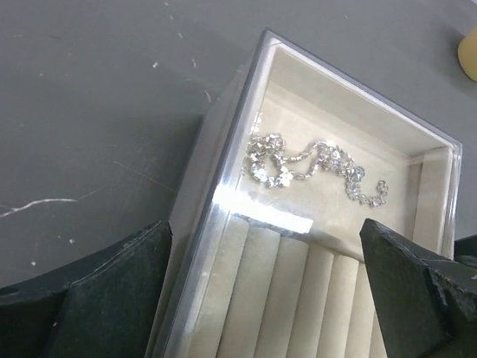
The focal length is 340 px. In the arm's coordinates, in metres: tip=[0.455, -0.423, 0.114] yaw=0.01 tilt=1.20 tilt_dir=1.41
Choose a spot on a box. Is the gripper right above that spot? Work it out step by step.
Box: pixel (273, 311)
Going straight down, the gripper lands at: (255, 233)
Gap right in the image ~ 0.013 m
Gap up in the image ~ -0.035 m
Image right, in the arm's axes = (cos(yaw), sin(yaw)) = (cos(0.01), sin(0.01)) = (1.000, 0.010)
Image up, in the arm's axes = (-sin(yaw), cos(yaw)) = (-0.010, 1.000)
Move = gap right * image right + gap up * image up = 0.013 * (1.000, 0.010) + (-0.035) * (-0.010, 1.000) = (0.013, -0.035) m
New position = tip + move = (0.455, -0.423) + (0.013, -0.035) = (0.468, -0.458) m
Length of the move = sqrt(0.013**2 + (-0.035)**2) = 0.037 m
Lined up (within 0.02 m)? 0.037 >= 0.02, so no
